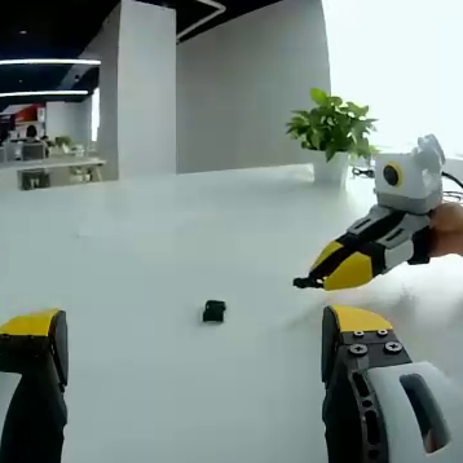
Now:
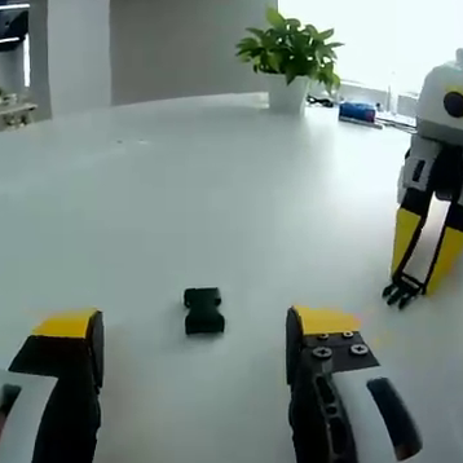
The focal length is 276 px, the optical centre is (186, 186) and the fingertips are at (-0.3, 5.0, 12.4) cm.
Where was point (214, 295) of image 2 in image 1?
[221, 306]
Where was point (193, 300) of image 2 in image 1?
[209, 309]
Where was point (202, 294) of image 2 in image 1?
[215, 305]
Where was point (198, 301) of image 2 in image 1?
[211, 310]
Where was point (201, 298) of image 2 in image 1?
[213, 307]
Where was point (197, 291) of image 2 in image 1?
[213, 302]
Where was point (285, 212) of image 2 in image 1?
[305, 261]
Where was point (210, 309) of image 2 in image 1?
[217, 316]
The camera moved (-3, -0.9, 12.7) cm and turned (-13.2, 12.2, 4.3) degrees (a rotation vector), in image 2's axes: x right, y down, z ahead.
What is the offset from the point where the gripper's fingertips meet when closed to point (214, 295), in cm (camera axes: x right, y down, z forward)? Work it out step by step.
Match in image 1: (221, 306)
Lens distortion: too large to triangulate
Depth by eye ≈ 14.5 cm
Right of the camera ≈ 1.5 cm
Down from the camera ≈ 6.1 cm
From the fingertips = (right, down, depth) − fingertips = (1.5, 6.1, 14.5) − (-0.3, 5.0, 12.4) = (1.8, 1.1, 2.1) cm
Between the fingers? no
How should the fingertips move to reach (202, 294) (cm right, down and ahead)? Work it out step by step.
Match in image 1: (215, 305)
Lens distortion: too large to triangulate
Depth by eye ≈ 14.5 cm
Right of the camera ≈ 0.9 cm
Down from the camera ≈ 6.0 cm
From the fingertips = (right, down, depth) − fingertips = (0.9, 6.0, 14.5) − (-0.3, 5.0, 12.4) = (1.2, 1.0, 2.1) cm
Between the fingers? no
